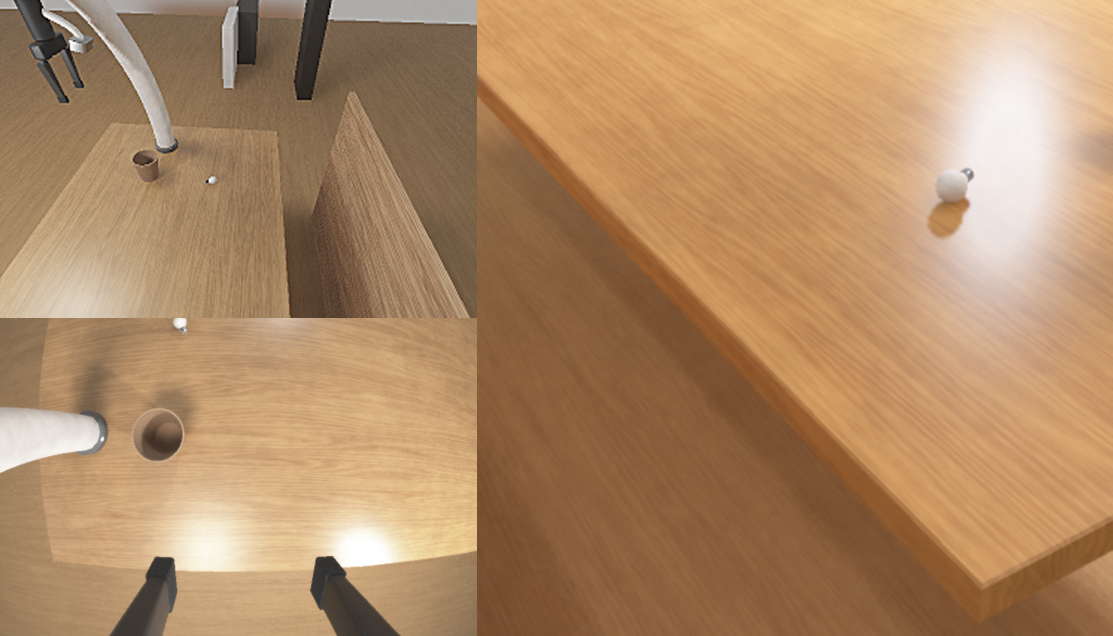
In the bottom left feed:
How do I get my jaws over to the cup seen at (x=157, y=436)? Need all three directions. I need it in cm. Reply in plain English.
Shift 13.6 centimeters left, 5.9 centimeters up and 38.8 centimeters forward.
